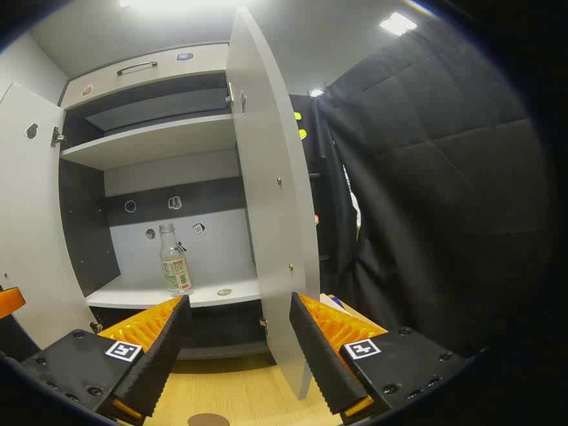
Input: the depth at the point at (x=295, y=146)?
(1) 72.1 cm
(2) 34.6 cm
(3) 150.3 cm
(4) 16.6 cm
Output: 4
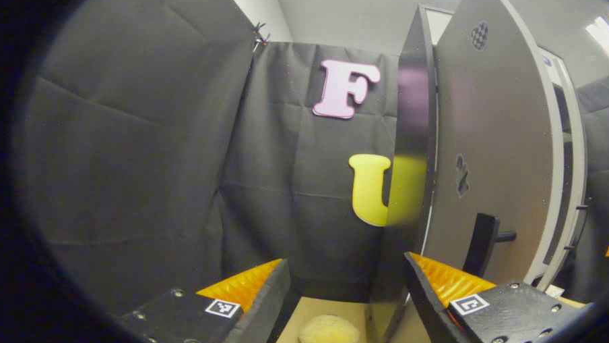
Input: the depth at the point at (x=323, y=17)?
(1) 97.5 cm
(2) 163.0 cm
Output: 2
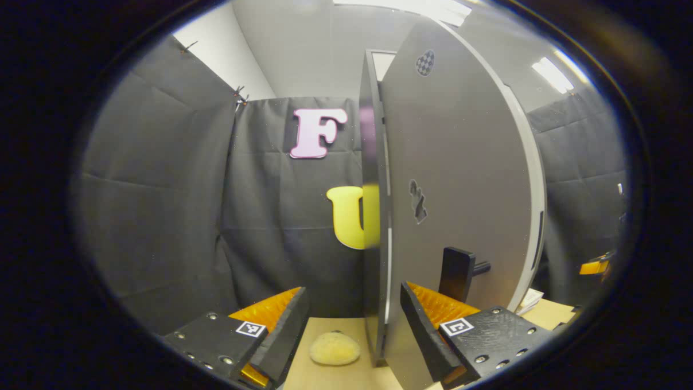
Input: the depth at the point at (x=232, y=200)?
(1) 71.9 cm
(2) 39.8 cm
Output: 1
